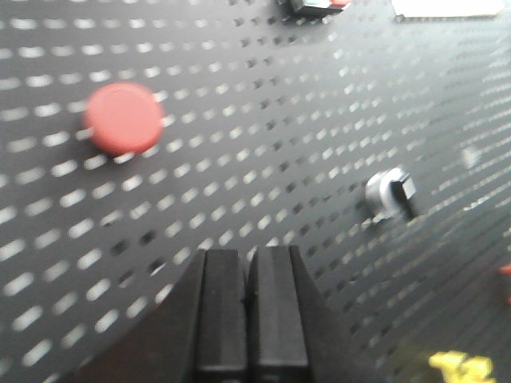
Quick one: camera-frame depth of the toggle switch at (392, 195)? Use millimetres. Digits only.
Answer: 311
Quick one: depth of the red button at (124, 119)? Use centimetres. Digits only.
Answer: 19.8
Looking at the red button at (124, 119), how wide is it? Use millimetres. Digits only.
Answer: 40
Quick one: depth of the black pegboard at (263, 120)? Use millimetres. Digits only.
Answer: 278
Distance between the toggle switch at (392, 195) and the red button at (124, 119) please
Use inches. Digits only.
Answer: 8.4
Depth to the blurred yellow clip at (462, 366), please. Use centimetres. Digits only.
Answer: 30.0
